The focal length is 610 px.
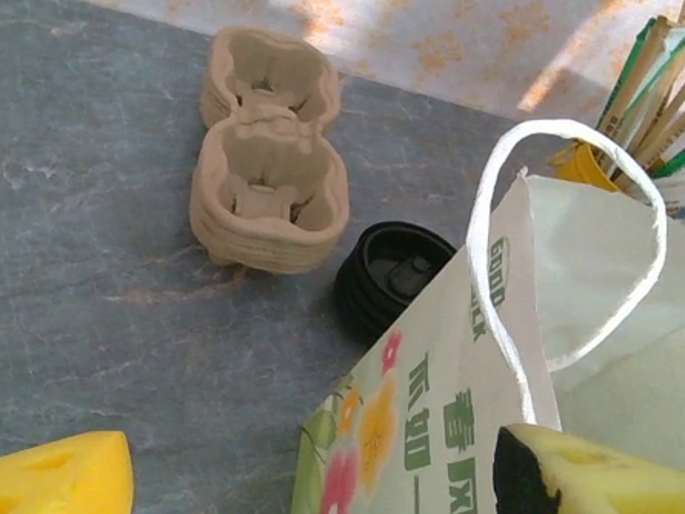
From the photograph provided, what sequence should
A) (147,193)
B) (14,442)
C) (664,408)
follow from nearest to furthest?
(664,408) < (14,442) < (147,193)

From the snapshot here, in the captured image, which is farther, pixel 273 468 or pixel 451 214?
pixel 451 214

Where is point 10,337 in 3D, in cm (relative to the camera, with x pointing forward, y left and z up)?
(36.5, 20.7, -5.1)

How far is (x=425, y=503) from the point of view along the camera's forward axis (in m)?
0.210

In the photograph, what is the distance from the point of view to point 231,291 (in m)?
0.444

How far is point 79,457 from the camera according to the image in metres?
0.079

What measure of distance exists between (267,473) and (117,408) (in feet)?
0.333

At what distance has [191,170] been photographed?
49.2 cm

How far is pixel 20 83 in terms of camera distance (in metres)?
0.473

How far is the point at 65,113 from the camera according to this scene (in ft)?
1.558

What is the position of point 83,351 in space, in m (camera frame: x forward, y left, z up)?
(0.379, 0.166, -0.061)

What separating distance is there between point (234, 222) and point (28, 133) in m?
0.203

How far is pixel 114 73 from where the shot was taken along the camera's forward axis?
0.519 metres

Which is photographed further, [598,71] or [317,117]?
[598,71]

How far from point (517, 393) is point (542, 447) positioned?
0.093 metres

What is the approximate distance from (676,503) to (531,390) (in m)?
0.096

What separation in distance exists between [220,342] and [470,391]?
9.90 inches

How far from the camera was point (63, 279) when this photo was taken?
399 millimetres

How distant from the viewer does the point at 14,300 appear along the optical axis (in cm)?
37.8

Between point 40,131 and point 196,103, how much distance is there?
13.8cm

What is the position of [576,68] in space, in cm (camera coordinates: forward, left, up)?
(70.1, -26.7, 21.6)

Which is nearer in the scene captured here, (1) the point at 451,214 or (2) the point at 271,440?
(2) the point at 271,440

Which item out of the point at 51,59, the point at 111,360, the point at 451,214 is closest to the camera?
the point at 111,360
